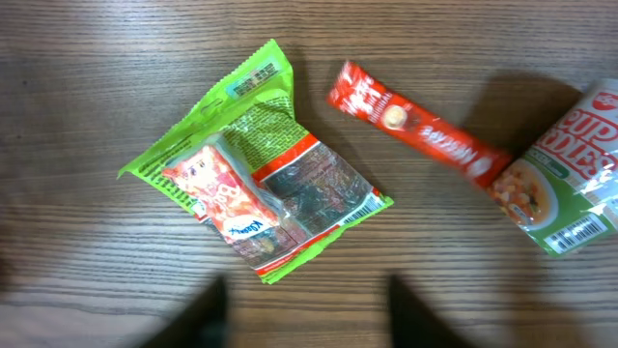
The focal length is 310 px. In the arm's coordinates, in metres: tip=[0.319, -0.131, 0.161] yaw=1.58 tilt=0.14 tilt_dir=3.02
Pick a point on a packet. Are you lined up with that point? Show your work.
Packet: at (310, 196)
Spot straight below the gripper: (305, 159)
Offset right in the picture: about 0.004 m
Offset up in the picture: about -0.031 m
Picture right, in the arm's axes = (cos(yaw), sin(yaw)) = (cos(1.58), sin(1.58)) = (-0.009, 1.000)
Picture up, in the arm's axes = (-sin(yaw), cos(yaw)) = (-1.000, -0.009)
Move = offset right * picture right + offset up * picture up = 0.004 * (-0.009, 1.000) + (-0.031) * (-1.000, -0.009) = (0.031, 0.004) m
New position = tip + move = (0.319, -0.131) + (0.031, 0.004) = (0.350, -0.127) m
Distance to move = sqrt(0.031^2 + 0.004^2) = 0.031 m
Lined up (within 0.02 m)? 0.031 >= 0.02, so no
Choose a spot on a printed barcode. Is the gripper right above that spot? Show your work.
Printed barcode: at (586, 227)
Spot straight below the gripper: (305, 159)
Offset right in the picture: about 0.183 m
Offset up in the picture: about -0.032 m
Picture right, in the arm's axes = (cos(yaw), sin(yaw)) = (cos(1.58), sin(1.58)) = (-0.009, 1.000)
Picture up, in the arm's axes = (-sin(yaw), cos(yaw)) = (-1.000, -0.009)
Move = offset right * picture right + offset up * picture up = 0.183 * (-0.009, 1.000) + (-0.032) * (-1.000, -0.009) = (0.030, 0.183) m
New position = tip + move = (0.319, -0.131) + (0.030, 0.183) = (0.349, 0.052) m
Distance to move = sqrt(0.030^2 + 0.183^2) = 0.185 m
Lined up (within 0.02 m)? 0.185 >= 0.02, so no
